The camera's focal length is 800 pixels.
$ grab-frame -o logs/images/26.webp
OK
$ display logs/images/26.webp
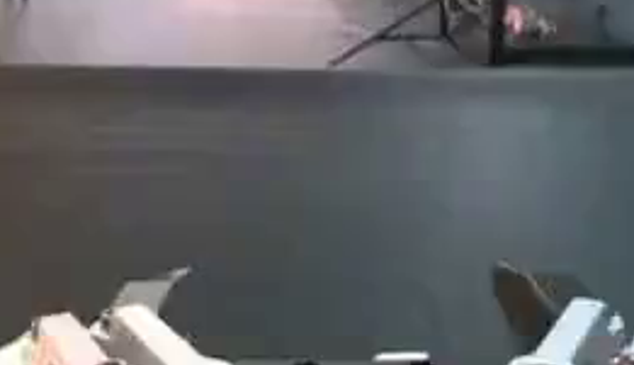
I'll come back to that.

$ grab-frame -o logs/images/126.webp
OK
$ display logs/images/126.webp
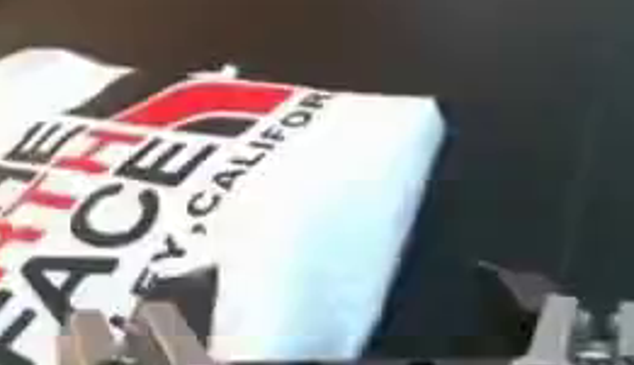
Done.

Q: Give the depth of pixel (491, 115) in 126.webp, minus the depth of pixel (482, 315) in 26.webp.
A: -0.049 m
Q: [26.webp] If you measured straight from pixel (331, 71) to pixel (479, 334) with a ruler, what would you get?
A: About 0.298 m
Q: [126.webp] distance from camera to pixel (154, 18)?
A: About 0.523 m
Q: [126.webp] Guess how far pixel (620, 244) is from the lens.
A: About 0.251 m
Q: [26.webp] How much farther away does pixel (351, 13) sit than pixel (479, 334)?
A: About 2.790 m
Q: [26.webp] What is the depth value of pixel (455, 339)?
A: About 0.361 m
